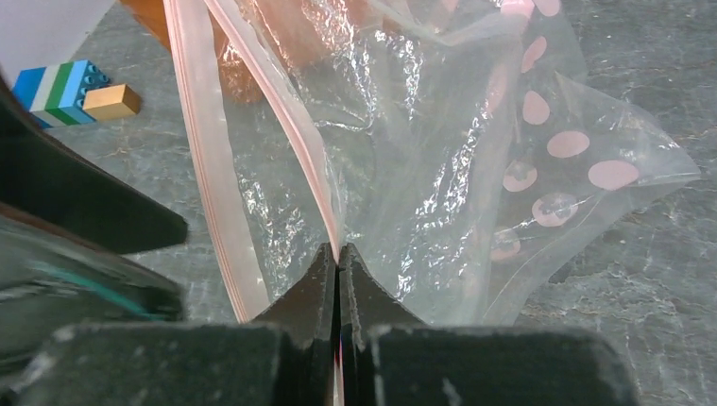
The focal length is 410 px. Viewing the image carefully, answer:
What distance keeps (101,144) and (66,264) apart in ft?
1.295

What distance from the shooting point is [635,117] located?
0.332 metres

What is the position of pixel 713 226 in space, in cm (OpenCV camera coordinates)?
(24.7, 1.6, 29.1)

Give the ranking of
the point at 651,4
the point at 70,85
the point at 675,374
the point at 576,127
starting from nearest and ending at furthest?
the point at 675,374, the point at 576,127, the point at 651,4, the point at 70,85

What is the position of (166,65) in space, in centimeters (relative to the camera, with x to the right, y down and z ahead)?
(-22.3, -16.0, 46.4)

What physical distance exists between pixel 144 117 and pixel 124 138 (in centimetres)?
3.1

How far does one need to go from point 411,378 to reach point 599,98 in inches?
14.95

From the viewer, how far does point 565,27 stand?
0.375 metres

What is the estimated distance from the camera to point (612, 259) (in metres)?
0.294

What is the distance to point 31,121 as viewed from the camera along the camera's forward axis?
0.568ft

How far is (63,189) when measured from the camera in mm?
179

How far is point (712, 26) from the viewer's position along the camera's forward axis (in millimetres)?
351

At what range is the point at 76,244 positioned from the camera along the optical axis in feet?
0.354

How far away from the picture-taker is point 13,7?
491 millimetres

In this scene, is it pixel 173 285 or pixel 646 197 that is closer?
pixel 173 285

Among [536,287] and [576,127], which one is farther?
[576,127]

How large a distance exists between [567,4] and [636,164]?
173 millimetres

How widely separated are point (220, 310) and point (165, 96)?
10.01 inches

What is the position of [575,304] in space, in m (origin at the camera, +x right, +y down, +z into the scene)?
(0.151, 0.071, 0.287)

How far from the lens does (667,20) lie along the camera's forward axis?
0.361 metres

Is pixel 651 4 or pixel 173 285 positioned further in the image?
pixel 651 4

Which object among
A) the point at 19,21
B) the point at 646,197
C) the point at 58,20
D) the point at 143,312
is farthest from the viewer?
the point at 58,20
